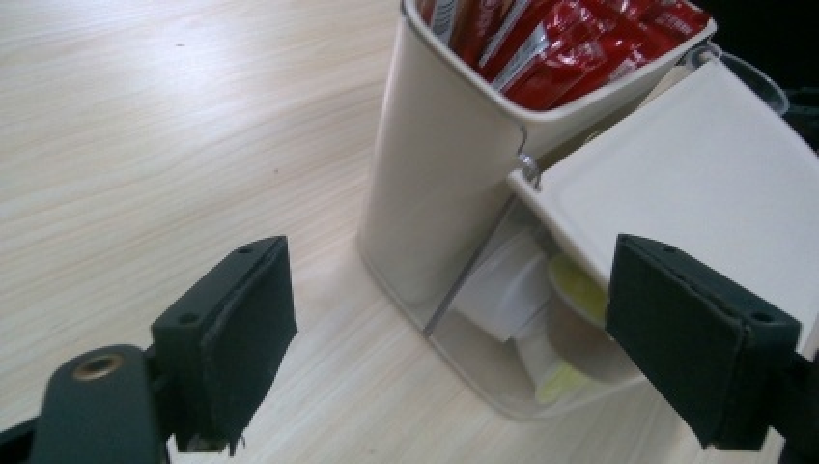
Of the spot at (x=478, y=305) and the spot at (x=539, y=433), the spot at (x=478, y=305) is higher.
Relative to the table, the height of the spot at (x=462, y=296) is 0.05 meters.
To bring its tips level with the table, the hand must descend 0.11 meters.
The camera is 0.20 meters above the table.
